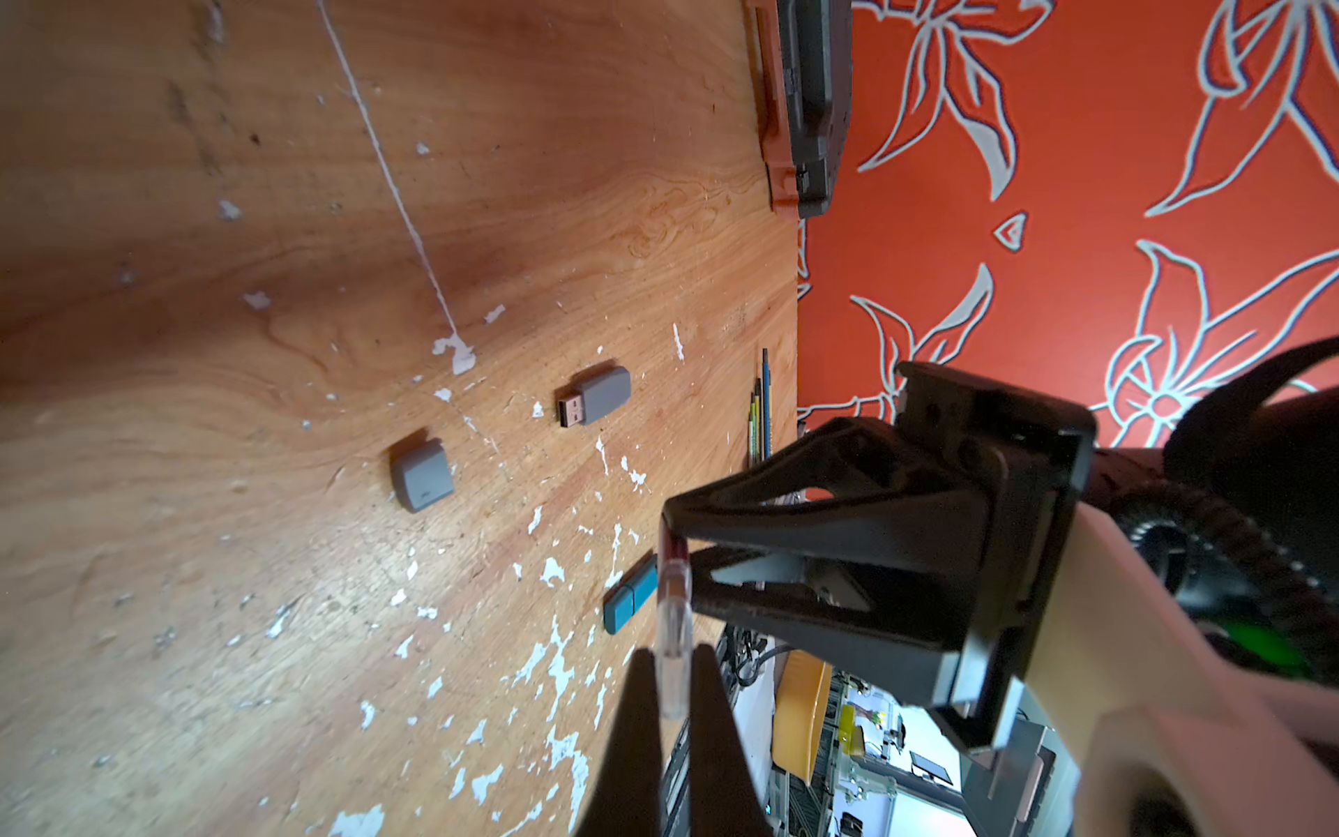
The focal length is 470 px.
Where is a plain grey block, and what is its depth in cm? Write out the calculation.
Location: (420, 472)
Edges: (410, 452), (436, 501)
Size in pixels = √((436 − 410)² + (501 − 452)²) = 55 px
Real size ≈ 1.7 cm
Distance from the camera = focal length × real size / size in pixels = 470 × 1.7 / 55 = 14.5 cm
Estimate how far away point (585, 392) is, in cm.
21.2
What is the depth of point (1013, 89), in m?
0.524
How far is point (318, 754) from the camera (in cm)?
12.8
